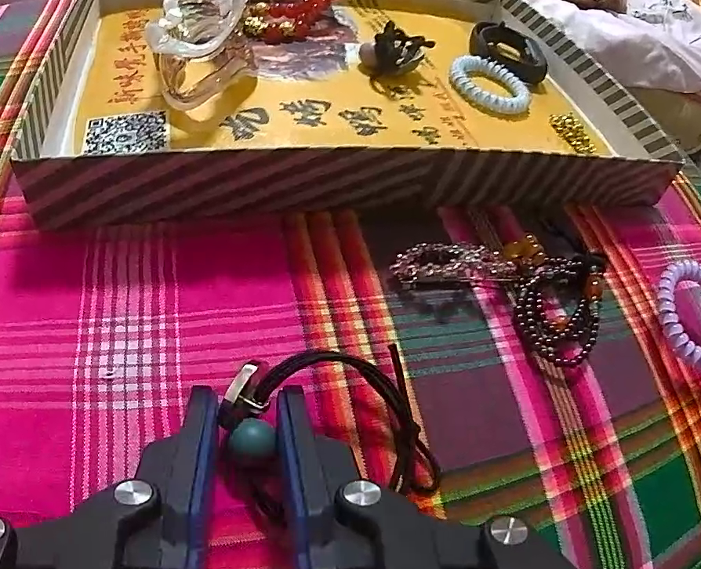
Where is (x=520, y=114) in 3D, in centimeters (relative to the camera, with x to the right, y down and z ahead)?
(10.5, -9.8, 26.4)

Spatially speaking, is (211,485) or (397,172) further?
(397,172)

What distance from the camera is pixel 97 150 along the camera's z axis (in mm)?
179

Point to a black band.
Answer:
[507, 44]

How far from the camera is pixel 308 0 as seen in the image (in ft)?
0.858

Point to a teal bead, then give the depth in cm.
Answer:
(254, 441), 11.1 cm

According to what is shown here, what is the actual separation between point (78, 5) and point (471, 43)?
25.1 cm

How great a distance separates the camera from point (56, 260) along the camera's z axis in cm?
14.6

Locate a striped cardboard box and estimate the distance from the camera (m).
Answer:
(335, 189), 0.174 m

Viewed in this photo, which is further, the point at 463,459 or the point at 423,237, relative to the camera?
the point at 423,237

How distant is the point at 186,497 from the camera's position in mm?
75

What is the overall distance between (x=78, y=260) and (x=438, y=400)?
0.130 metres

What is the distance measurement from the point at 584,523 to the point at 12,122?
0.295 m

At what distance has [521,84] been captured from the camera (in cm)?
27.1

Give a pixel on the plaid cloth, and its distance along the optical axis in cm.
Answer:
(99, 322), 13.7 cm

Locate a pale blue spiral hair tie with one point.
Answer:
[489,83]

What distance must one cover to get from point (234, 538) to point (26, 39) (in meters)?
0.319

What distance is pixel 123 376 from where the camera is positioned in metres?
0.129

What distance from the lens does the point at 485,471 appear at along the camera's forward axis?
0.137 meters

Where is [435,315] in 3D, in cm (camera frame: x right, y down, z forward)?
(3.0, 1.1, 16.8)

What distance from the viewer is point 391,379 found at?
0.149 meters

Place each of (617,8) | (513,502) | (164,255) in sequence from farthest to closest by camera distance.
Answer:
(617,8) → (164,255) → (513,502)

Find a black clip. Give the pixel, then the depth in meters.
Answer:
[401, 48], 0.243 meters
